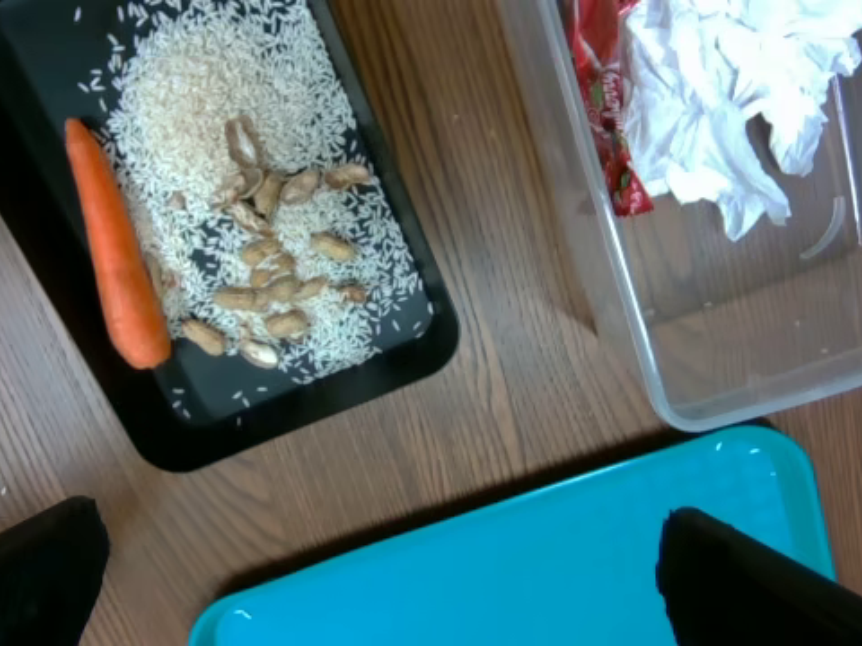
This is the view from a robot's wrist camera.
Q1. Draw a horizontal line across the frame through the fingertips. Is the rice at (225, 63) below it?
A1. No.

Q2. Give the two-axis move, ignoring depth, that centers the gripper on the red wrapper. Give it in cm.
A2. Right 12 centimeters; up 1 centimeter.

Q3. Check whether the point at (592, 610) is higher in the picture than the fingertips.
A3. No.

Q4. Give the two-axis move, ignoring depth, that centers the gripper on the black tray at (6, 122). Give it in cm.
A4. Left 20 centimeters; up 3 centimeters.

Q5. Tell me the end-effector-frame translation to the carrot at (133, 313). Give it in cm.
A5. You'd move 13 centimeters left, 6 centimeters down and 21 centimeters forward.

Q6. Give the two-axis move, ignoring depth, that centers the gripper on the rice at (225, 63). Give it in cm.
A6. Left 8 centimeters; up 6 centimeters.

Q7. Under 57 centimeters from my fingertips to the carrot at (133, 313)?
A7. Yes.

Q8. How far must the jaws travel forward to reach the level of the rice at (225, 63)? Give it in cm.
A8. 25 centimeters.

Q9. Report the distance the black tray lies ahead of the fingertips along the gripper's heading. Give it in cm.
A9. 24 centimeters.

